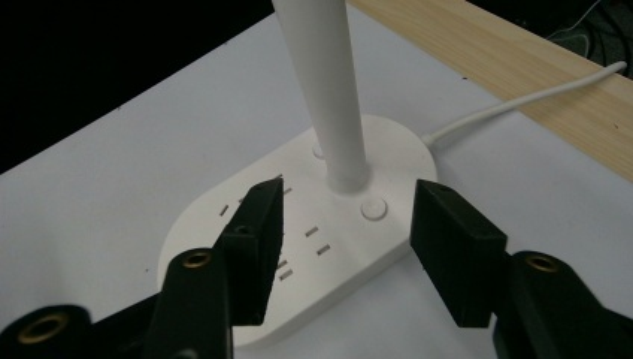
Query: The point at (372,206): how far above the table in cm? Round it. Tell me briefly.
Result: Measured up from the table, the point at (372,206) is at 3 cm.
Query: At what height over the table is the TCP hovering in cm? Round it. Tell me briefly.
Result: The tool tip's height over the table is 10 cm.
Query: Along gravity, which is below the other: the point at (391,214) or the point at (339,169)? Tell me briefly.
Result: Of the point at (391,214) and the point at (339,169), the point at (391,214) is lower.
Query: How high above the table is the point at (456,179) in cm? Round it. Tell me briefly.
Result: Measured up from the table, the point at (456,179) is at 0 cm.
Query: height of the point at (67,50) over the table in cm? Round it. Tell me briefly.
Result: Measured up from the table, the point at (67,50) is at 4 cm.
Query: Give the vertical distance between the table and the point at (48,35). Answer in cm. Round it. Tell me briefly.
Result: The point at (48,35) is 6 cm above the table.
